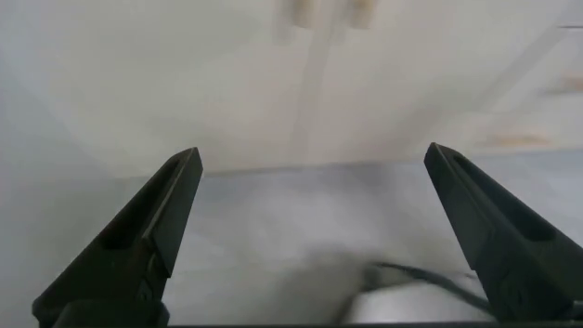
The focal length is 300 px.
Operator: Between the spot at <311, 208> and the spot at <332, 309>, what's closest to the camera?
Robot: the spot at <332, 309>
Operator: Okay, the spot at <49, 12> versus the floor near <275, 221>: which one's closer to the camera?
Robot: The spot at <49, 12>, I think.
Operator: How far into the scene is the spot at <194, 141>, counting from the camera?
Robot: About 0.629 meters.
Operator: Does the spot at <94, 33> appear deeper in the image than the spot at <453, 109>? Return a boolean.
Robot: false
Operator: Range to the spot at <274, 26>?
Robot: The spot at <274, 26> sits about 0.424 meters away.
